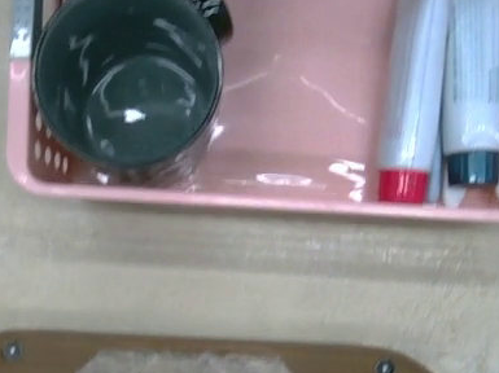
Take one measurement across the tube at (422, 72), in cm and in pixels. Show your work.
Physical span ≈ 2.9 cm
Endpoints: (391, 69), (443, 75)
Span in the image = √((443 − 391)² + (75 − 69)²) = 52 px
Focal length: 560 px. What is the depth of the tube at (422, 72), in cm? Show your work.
Distance = focal length × physical span / span in the image = 560 × 2.9 / 52 = 31.2 cm
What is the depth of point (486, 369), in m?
0.349
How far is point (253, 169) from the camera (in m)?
0.350
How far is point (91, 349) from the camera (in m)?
0.330
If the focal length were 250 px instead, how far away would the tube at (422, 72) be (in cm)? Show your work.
Distance = focal length × physical span / span in the image = 250 × 2.9 / 52 = 13.9 cm
